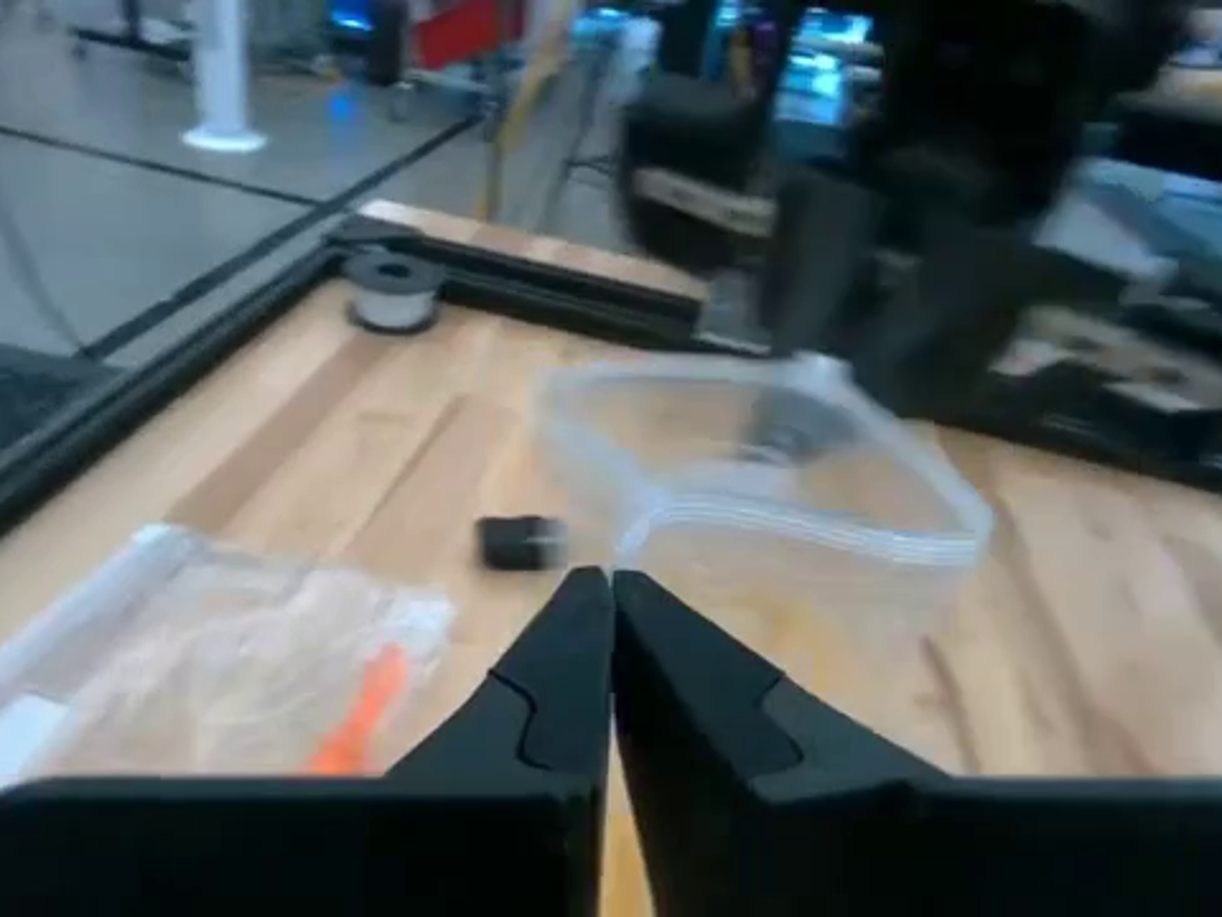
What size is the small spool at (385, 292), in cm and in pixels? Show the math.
Actual span ≈ 5.6 cm
Endpoints: (355, 292), (436, 292)
Span in pixels = 436 - 355 = 81 px
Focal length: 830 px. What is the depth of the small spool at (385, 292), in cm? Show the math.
Distance = focal length * actual span / span in pixels = 830 * 5.6 / 81 = 57.4 cm
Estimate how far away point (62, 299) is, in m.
2.124
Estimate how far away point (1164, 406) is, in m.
0.213
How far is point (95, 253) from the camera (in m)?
2.360
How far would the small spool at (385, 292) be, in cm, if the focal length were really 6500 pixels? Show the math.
Distance = focal length * actual span / span in pixels = 6500 * 5.6 / 81 = 449.4 cm
